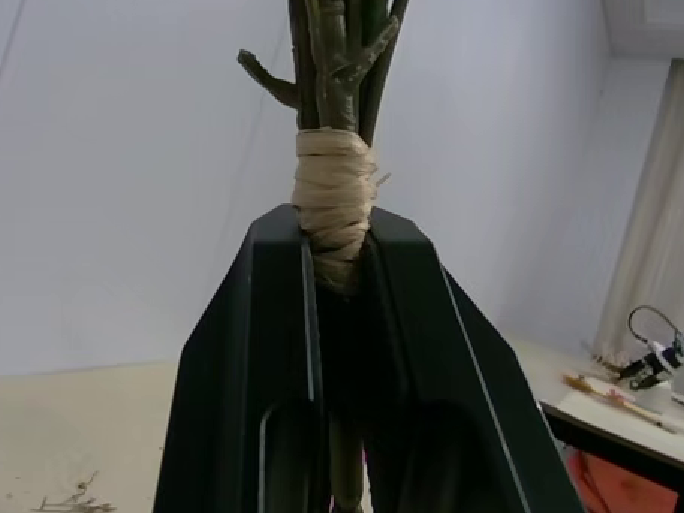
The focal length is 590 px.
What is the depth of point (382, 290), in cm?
6.9
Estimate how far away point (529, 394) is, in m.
0.06
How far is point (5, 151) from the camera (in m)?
0.54
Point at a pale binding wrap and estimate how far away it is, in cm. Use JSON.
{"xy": [336, 192], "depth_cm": 8.1}
